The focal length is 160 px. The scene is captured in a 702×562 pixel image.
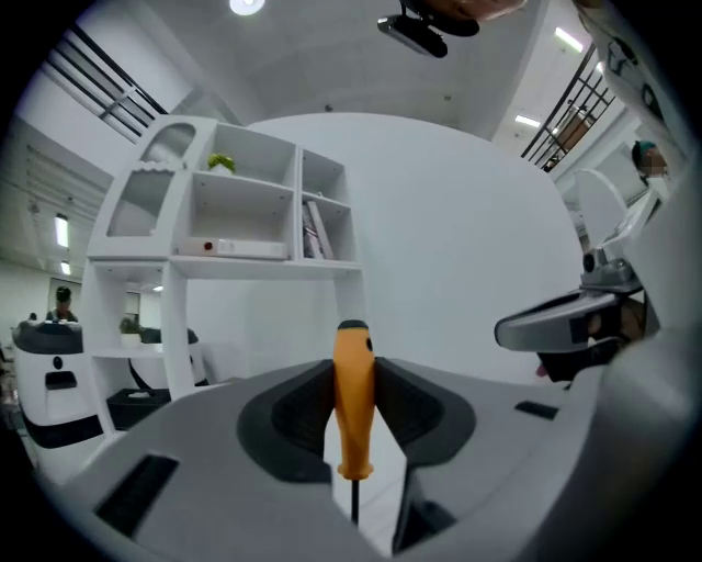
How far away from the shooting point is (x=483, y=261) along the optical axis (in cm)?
82.4

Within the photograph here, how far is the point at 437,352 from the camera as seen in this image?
81.6 centimetres

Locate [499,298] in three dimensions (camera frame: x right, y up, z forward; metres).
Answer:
(0.857, -0.106, 0.775)

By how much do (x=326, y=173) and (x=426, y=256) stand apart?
764mm

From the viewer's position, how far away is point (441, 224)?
923 millimetres

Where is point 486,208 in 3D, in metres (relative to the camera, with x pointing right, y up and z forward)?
(0.865, 0.467, 0.847)

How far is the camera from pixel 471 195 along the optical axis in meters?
0.884

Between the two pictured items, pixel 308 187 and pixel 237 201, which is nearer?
pixel 237 201

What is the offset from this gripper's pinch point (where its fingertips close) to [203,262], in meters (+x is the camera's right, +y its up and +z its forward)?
(-0.437, 0.102, 0.268)

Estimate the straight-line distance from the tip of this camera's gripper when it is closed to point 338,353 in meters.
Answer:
0.018

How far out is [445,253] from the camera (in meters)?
0.893

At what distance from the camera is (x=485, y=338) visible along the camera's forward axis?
2.527 feet

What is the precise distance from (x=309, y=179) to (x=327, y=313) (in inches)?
31.89

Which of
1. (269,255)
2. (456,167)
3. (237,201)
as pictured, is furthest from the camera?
(456,167)

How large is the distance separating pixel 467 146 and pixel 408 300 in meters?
1.337

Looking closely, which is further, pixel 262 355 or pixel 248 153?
pixel 262 355

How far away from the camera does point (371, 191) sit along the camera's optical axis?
1.059 meters

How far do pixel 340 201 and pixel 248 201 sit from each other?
46.0 cm

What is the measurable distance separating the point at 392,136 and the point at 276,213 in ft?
4.102

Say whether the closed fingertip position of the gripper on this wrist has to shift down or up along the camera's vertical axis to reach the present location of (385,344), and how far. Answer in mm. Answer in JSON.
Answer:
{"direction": "down", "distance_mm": 306}

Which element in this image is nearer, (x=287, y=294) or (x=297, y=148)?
(x=297, y=148)

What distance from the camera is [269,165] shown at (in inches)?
28.63

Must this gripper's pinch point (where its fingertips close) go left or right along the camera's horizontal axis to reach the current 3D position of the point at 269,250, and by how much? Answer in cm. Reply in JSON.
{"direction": "left", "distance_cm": 26.9}

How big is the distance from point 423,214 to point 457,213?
221 millimetres

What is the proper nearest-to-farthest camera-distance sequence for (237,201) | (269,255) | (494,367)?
1. (269,255)
2. (237,201)
3. (494,367)

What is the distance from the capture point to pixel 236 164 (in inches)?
25.61

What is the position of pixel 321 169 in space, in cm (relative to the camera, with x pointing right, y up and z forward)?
(-17.6, 62.8, 82.9)
